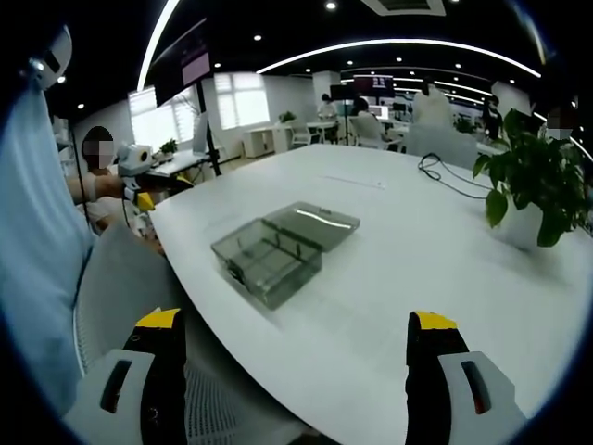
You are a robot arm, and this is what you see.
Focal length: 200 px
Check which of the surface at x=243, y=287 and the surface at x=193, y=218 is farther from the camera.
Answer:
The surface at x=193, y=218.
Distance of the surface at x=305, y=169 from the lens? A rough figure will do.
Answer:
818 mm.
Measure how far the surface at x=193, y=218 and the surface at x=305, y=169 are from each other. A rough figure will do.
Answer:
500 mm.
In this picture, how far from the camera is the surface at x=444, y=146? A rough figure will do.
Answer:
829 mm.
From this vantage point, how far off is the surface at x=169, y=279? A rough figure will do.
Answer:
325 mm.
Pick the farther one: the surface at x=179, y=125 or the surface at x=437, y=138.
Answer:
The surface at x=179, y=125.
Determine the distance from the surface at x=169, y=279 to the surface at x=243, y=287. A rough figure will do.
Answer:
173 mm.
